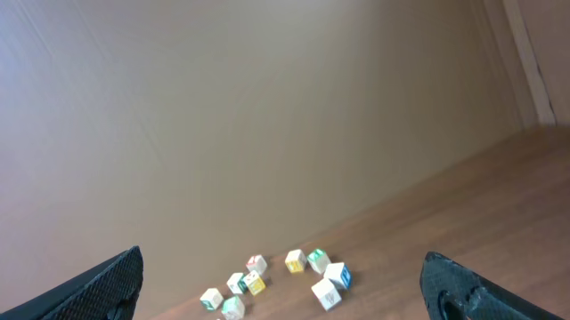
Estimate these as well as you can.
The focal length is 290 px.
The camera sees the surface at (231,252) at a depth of sixty-seven centimetres.
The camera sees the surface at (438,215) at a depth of fifty-two centimetres.
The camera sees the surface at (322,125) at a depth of sixty-two centimetres.
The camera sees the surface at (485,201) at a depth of forty-nine centimetres.
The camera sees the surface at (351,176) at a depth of sixty-five centimetres.
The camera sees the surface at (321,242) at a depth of sixty-three centimetres.
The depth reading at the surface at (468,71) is sixty-one centimetres.
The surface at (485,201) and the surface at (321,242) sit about thirty-two centimetres from each other.
